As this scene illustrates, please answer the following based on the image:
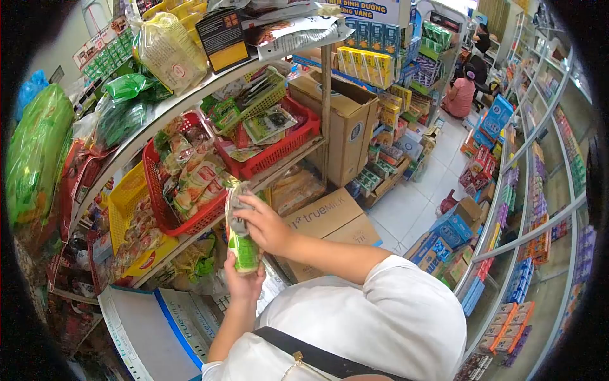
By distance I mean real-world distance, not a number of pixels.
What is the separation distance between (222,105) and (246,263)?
0.567 metres

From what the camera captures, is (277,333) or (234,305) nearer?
(277,333)

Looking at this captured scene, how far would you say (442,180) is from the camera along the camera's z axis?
1.639m

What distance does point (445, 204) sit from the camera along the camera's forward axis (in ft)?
4.899

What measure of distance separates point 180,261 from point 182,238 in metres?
0.336

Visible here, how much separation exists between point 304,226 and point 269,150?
0.392m

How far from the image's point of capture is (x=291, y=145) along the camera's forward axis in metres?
0.630

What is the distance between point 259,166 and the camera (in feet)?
1.945

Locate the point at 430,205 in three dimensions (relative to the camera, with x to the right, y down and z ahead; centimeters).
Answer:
(115.6, 22.5, 153.0)

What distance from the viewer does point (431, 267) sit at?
1092 millimetres

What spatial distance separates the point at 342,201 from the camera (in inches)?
34.77

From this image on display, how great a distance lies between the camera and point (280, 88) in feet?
2.074

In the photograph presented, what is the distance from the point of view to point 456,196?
5.135 feet

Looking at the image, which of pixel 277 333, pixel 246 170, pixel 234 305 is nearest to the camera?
pixel 277 333

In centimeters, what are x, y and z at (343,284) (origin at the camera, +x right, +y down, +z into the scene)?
(8.9, 24.5, 41.2)

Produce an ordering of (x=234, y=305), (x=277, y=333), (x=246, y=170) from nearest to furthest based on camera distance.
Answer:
(x=277, y=333) < (x=234, y=305) < (x=246, y=170)

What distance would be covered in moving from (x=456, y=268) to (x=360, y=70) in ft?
3.936

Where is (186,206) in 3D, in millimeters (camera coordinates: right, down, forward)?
(-318, 67, 448)

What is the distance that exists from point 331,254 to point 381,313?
185mm

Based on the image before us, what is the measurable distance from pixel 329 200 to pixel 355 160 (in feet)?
0.704

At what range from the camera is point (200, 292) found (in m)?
0.808

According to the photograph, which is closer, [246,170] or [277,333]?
[277,333]
